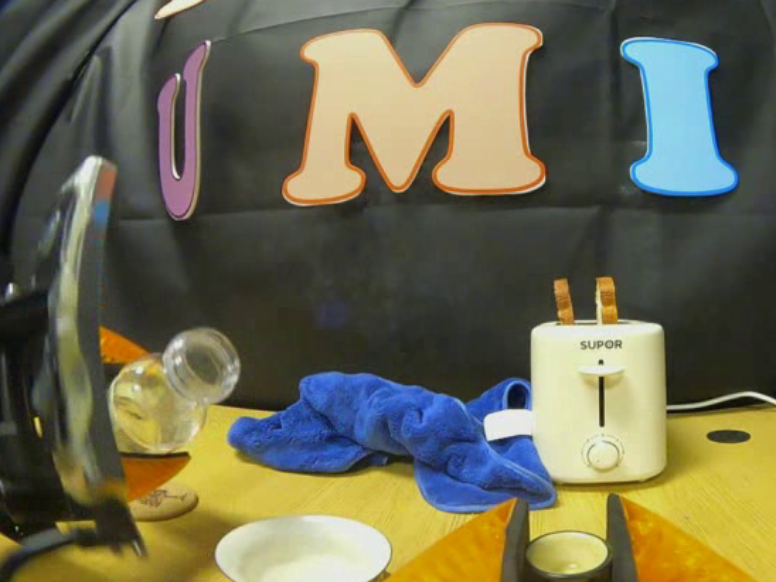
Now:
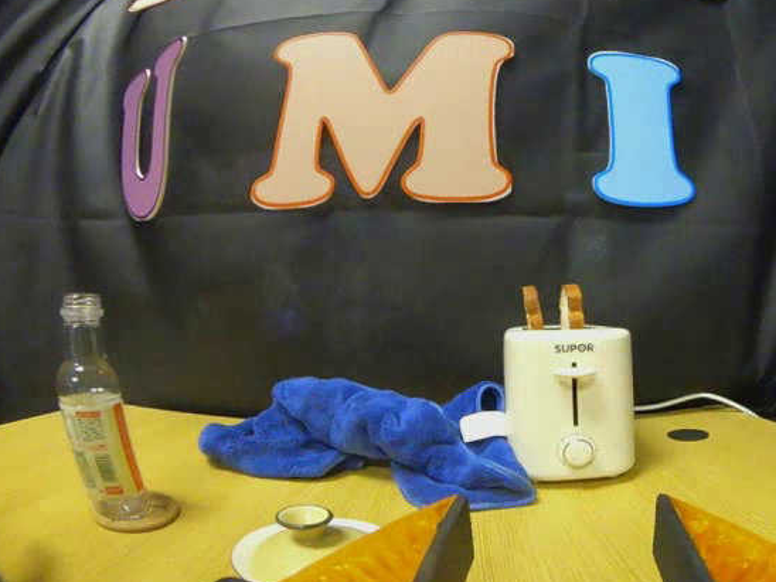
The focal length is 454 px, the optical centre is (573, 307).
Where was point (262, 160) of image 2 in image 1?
[293, 157]
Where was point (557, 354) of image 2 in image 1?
[583, 351]
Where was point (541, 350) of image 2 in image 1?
[568, 346]
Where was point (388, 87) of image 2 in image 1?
[416, 81]
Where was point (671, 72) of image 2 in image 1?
[709, 58]
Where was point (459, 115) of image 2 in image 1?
[489, 107]
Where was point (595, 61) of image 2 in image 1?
[628, 48]
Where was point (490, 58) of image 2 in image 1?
[519, 49]
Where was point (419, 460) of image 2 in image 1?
[440, 458]
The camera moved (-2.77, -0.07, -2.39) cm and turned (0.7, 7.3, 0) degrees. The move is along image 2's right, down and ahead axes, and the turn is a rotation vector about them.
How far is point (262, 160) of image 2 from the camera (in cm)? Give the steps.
In image 1: (293, 157)
Lens distortion: too large to triangulate
Estimated depth ≈ 52.9 cm
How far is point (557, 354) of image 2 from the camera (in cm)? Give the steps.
In image 1: (583, 351)
Lens distortion: small
Without the rotation = (583, 351) rotated by (-0.7, -7.3, 0) degrees = (525, 357)
Parallax in x = 525 − 557 = -32 px
Pixels from centre = 525 − 573 = -48 px
Depth = (focal length × move right − pixels from centre × move ahead) ÷ parallax = (454 × (-2.77) − (-48) × (-2.39)) ÷ (-32) = (-1257.58 − 114.72) ÷ (-32) = -1372.3 ÷ (-32) = 42.9 cm
